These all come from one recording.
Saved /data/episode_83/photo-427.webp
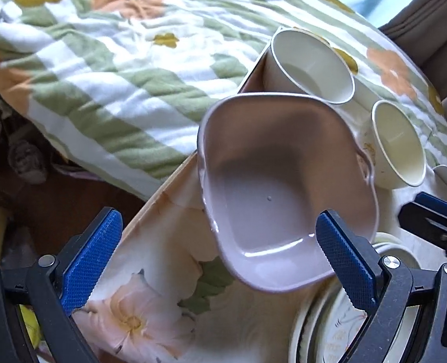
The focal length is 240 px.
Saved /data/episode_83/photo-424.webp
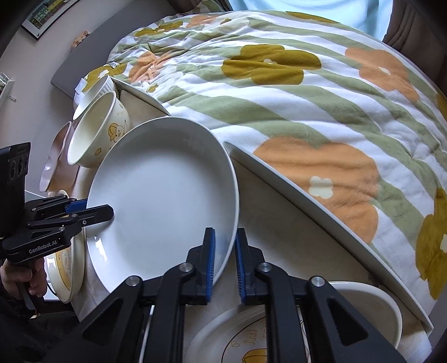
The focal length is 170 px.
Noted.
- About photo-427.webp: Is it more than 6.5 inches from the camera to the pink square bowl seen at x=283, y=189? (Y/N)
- Y.
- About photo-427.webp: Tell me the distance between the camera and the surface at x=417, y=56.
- 36.3 inches.
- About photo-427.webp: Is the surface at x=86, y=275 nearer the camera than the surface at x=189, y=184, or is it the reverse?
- The surface at x=86, y=275.
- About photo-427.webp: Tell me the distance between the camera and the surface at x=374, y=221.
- 7.0 inches.
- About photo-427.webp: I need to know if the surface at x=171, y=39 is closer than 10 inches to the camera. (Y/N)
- N.
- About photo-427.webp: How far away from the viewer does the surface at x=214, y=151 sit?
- 7.7 inches.
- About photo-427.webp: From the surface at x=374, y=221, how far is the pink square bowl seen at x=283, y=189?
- 3.7 inches.
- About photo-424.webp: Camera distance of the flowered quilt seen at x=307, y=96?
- 12.4 inches.
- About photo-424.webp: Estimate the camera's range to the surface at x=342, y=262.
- 3.3 inches.
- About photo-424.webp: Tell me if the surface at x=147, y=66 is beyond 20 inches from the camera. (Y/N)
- Y.
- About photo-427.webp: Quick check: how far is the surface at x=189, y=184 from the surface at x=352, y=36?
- 37.1 inches.
